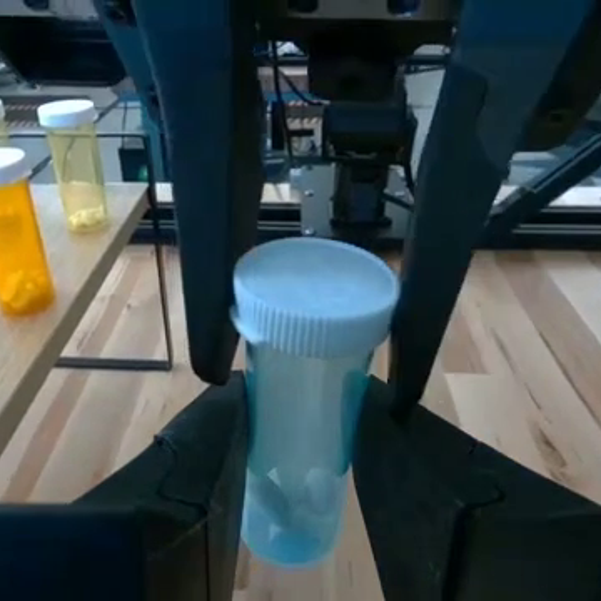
object width the white ribbed cap = 2.5 centimeters
the white ribbed cap depth (from camera) = 8.4 centimeters
